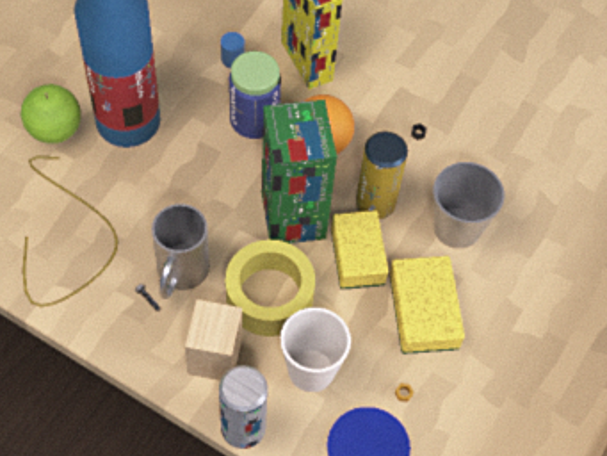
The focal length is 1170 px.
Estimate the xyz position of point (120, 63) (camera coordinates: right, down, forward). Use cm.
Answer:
(-22.0, -19.8, 139.8)

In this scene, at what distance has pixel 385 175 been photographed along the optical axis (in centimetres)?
142.1

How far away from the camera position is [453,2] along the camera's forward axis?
170.3 cm

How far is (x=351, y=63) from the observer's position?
164.2cm

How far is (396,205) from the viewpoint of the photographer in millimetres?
1532

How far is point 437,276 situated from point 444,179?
125 mm

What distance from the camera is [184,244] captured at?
148.5 cm

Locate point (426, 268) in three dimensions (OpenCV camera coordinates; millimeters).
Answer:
(151, 50, 1446)

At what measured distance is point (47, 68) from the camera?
5.295ft

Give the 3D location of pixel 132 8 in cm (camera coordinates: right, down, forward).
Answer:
(-19.8, -25.4, 135.0)

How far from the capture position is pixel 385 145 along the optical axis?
141.7 centimetres

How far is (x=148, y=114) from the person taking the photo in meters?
1.517

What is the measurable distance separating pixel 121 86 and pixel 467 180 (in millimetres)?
449

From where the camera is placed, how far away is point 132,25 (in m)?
1.357

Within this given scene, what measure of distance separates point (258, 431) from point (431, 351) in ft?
0.807
